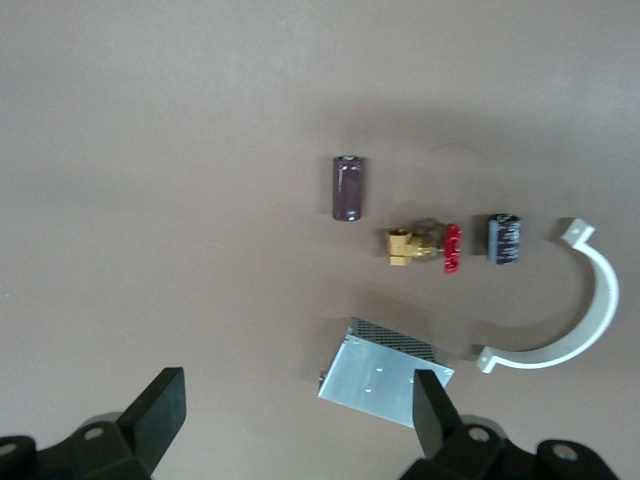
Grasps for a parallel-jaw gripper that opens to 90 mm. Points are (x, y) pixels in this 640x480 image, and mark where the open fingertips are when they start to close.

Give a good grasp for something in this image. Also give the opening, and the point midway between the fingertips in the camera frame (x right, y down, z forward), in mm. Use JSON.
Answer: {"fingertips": [[475, 238], [522, 234]], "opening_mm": 48, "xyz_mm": [185, -8, 407]}

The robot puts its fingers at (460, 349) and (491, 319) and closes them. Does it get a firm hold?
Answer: No

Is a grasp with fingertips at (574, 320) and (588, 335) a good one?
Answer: Yes

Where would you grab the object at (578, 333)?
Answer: [[475, 371], [506, 341]]

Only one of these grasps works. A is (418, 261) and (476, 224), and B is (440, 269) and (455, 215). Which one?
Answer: B

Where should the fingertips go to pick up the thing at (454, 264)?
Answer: [[429, 270], [464, 214]]

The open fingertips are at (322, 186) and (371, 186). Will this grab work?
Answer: Yes

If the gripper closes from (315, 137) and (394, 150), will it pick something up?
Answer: No

